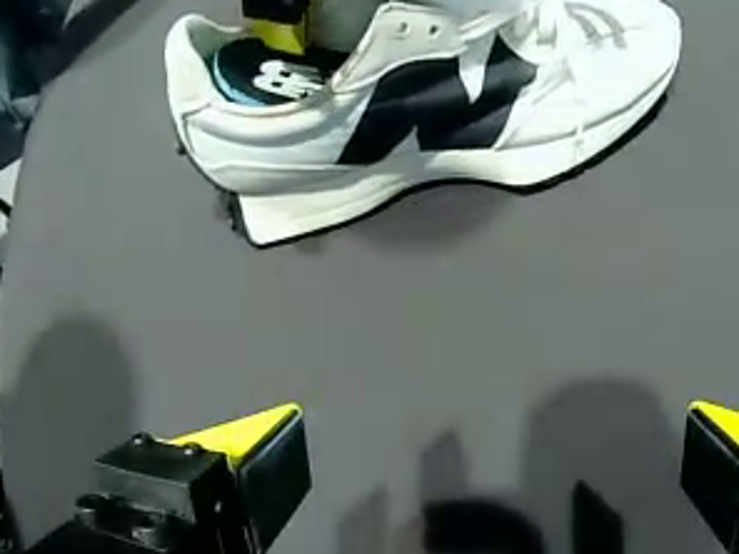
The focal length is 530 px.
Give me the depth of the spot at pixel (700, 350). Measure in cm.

21.8 cm

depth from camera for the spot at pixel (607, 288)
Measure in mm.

245 mm

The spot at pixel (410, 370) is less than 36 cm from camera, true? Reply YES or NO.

YES

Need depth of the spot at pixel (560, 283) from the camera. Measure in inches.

10.0 in

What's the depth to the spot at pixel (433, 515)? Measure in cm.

22.5 cm

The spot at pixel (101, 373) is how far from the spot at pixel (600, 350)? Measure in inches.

11.4 in

